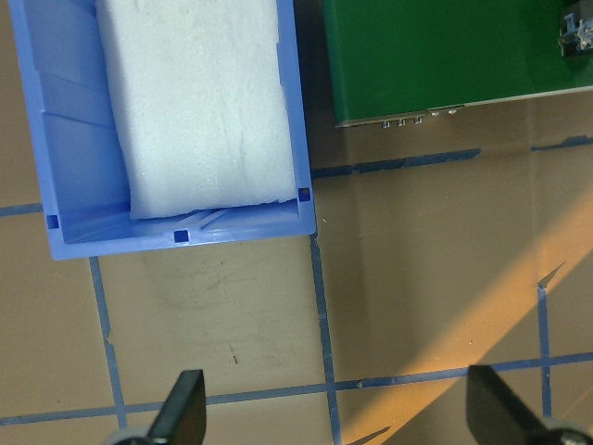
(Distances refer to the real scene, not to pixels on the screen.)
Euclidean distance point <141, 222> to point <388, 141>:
10 inches
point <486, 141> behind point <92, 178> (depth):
3 inches
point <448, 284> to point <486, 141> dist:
6 inches
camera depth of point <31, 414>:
19 inches
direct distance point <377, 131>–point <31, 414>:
19 inches
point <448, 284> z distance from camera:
18 inches
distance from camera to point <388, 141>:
17 inches
